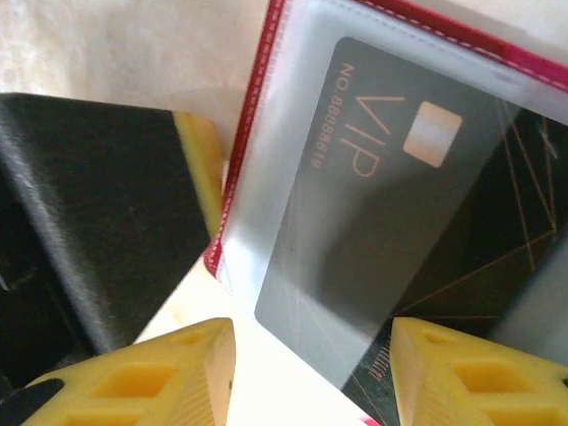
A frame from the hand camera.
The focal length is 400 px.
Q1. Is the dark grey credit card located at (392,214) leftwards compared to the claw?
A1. no

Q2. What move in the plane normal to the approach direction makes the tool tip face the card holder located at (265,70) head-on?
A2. 1 centimeter left; 5 centimeters up

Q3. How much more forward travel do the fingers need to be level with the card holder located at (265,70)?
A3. 4 centimeters

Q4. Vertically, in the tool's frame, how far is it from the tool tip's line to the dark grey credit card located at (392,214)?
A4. 3 centimeters up

